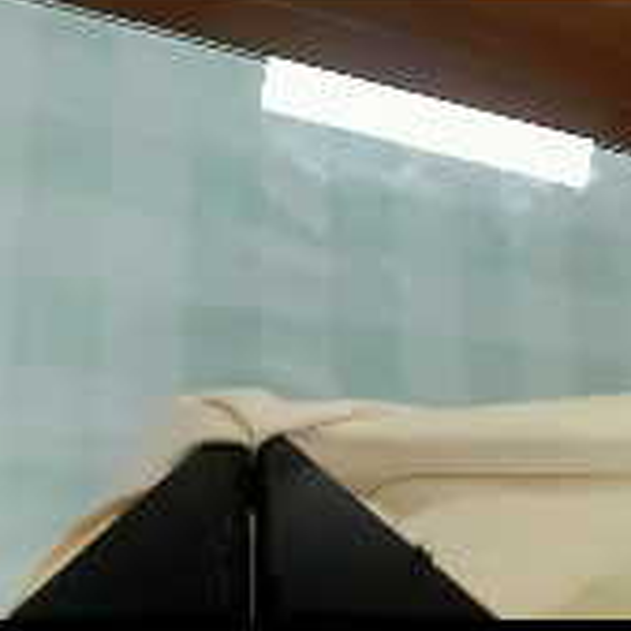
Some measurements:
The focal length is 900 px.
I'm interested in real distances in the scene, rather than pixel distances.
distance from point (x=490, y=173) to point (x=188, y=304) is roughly 0.215 m
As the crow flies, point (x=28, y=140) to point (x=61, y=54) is 0.052 m.
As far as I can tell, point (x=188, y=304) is 0.419 m from the camera.
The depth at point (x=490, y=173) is 0.536 m.
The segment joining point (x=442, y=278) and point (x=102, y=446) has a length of 0.213 m.
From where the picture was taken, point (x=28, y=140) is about 0.406 m away.
